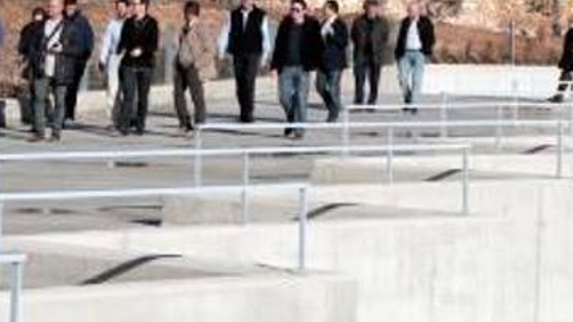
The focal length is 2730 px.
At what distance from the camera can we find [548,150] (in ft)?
77.3

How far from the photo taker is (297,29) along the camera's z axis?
3086cm

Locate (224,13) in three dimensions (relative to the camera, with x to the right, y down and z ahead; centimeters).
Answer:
(-128, -303, 5607)

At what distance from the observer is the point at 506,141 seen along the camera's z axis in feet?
78.5

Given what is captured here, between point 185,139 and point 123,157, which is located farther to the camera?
point 185,139

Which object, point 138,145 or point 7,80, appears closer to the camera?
point 138,145

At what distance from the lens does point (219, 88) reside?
40.8m

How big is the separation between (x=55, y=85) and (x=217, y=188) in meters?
16.3

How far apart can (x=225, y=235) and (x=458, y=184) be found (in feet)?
14.0

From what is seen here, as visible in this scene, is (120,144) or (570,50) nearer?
(120,144)

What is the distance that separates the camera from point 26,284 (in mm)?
12725

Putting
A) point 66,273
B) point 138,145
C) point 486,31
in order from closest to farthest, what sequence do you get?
point 66,273, point 138,145, point 486,31

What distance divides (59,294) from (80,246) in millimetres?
2101

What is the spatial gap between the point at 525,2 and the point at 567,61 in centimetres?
3944

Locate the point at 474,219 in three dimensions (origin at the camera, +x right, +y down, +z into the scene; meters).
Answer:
(1.12, 0.35, 16.28)

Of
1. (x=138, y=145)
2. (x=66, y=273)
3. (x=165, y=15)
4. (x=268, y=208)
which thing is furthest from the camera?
(x=165, y=15)

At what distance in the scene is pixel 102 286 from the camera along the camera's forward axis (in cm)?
1160

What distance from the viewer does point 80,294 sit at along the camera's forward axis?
36.6 feet

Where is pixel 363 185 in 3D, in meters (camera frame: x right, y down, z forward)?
(0.51, 0.17, 18.34)

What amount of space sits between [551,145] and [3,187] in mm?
5099

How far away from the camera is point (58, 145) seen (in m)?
29.0

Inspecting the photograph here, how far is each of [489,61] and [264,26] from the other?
29.4 m

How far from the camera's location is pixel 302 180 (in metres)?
22.3
